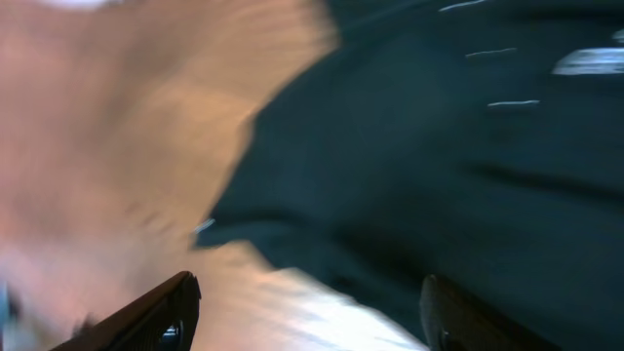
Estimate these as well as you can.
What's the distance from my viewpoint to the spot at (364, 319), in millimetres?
282 mm
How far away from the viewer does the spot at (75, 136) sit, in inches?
17.4 in
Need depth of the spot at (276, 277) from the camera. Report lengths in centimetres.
31.7 cm
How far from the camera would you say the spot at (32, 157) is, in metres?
0.490 m
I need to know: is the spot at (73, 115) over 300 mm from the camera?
Yes
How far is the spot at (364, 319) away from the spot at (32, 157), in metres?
0.548 m
